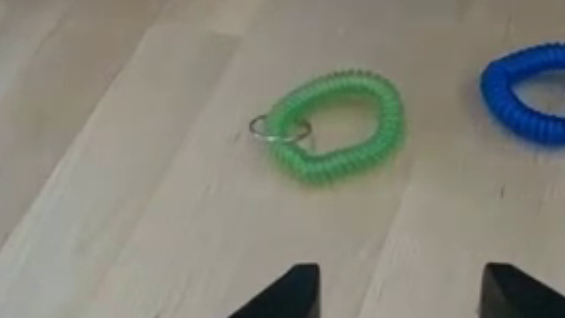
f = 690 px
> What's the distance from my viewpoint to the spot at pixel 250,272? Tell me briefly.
247 mm.
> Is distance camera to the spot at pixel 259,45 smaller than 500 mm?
yes
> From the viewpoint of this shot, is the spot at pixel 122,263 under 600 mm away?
yes
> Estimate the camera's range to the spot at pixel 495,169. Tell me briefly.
Around 254 mm.
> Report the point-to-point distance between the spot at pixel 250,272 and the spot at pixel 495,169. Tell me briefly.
Best guess: 98 mm.
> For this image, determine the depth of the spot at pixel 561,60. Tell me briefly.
I'd say 266 mm.
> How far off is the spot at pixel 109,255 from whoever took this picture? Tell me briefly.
The depth is 262 mm.
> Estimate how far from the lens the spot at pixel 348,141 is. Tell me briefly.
Roughly 273 mm from the viewpoint.
